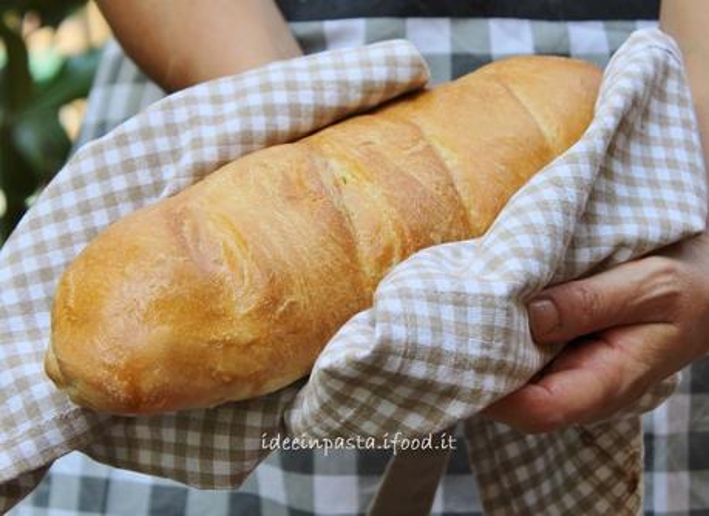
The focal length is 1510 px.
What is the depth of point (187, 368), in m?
0.676
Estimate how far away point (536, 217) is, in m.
0.694
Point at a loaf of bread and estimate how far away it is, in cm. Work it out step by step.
Pixel: (300, 238)
Edge pixels: (54, 377), (597, 71)
Size in the image = √((597 - 54)² + (377 - 71)²) = 623 px
Actual size ≈ 29.0 cm
Distance from the camera = focal length · actual size / size in the image = 1510 · 29.0 / 623 = 70.3 cm
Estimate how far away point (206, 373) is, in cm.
68.0
